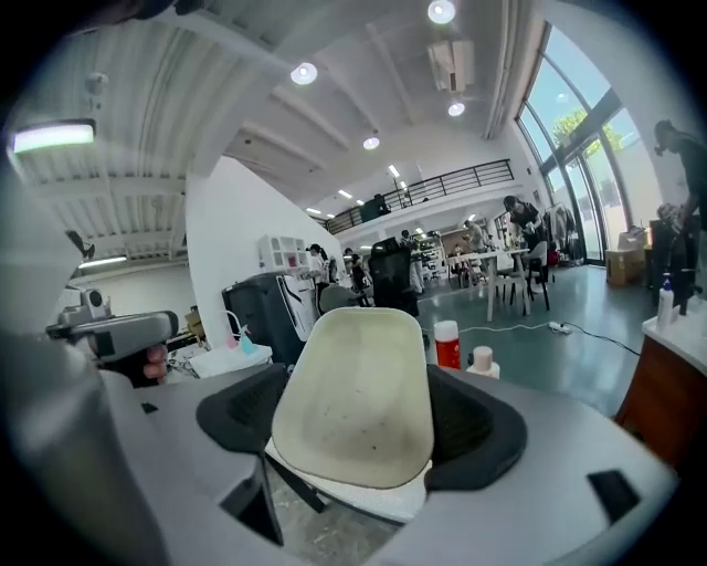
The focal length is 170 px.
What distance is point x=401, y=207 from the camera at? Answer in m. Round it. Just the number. 5.9
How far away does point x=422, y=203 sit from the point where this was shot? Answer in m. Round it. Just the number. 5.2
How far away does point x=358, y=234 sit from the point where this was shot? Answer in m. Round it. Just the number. 6.5
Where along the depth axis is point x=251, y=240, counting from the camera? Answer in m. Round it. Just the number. 2.5
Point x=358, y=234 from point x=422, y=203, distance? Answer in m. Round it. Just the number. 2.7
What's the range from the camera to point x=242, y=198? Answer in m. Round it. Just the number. 2.5
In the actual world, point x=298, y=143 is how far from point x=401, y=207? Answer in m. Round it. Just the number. 4.4
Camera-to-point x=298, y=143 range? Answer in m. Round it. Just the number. 4.7
